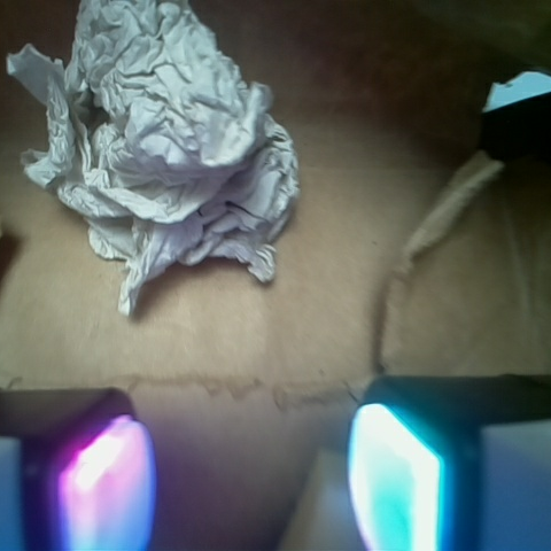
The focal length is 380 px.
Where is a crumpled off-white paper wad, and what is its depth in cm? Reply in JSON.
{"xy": [168, 138], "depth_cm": 6.7}
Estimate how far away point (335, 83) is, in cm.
11.0
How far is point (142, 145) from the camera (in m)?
0.068
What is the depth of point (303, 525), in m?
0.090
